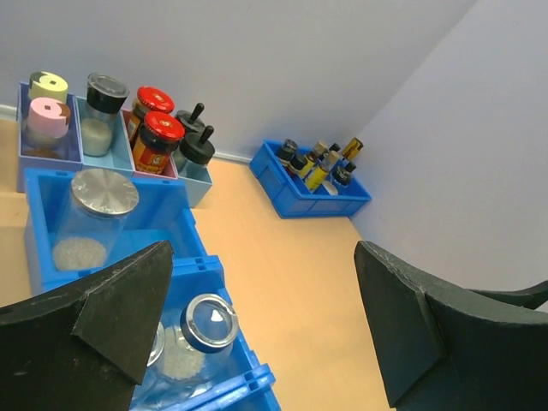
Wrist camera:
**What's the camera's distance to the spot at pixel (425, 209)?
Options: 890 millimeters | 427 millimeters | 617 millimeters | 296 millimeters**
890 millimeters

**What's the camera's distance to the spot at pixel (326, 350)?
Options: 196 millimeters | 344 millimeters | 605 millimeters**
605 millimeters

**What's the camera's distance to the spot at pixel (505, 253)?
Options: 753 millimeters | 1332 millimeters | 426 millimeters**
753 millimeters

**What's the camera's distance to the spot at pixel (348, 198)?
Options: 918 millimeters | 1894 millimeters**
918 millimeters

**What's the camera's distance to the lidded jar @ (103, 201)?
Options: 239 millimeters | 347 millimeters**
347 millimeters

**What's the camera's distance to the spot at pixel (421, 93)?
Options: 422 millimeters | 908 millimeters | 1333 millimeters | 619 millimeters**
908 millimeters

